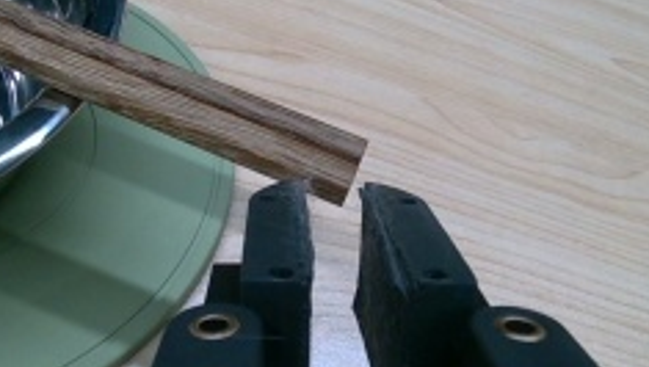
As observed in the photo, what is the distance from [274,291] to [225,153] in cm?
2.9

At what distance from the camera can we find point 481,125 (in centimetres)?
20.8

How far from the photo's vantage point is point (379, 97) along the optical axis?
0.205 meters

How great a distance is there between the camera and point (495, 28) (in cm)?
24.4

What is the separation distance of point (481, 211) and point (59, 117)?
0.124m

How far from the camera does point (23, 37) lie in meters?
0.111

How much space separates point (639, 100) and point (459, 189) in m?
0.096

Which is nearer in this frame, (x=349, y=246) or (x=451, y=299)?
(x=451, y=299)

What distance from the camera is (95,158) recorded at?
0.158 m

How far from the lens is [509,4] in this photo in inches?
10.14

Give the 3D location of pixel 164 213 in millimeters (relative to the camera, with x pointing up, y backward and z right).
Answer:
(-8, -153, -42)

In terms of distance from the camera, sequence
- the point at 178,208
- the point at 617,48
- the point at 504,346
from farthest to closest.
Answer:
the point at 617,48, the point at 178,208, the point at 504,346

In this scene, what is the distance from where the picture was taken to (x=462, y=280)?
0.249ft

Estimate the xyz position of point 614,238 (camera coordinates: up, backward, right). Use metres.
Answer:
(-0.017, -0.189, 0.088)

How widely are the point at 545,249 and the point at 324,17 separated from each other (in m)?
0.113

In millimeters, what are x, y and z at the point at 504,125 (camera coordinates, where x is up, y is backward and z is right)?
(19, -210, 61)

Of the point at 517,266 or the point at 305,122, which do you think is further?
the point at 517,266

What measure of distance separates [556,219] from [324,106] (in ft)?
0.263

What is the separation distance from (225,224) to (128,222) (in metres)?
0.025

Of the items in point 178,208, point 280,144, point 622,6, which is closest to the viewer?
point 280,144

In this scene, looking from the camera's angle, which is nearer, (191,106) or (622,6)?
(191,106)

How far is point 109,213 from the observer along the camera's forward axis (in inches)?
5.88

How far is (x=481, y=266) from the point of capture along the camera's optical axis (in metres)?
0.172
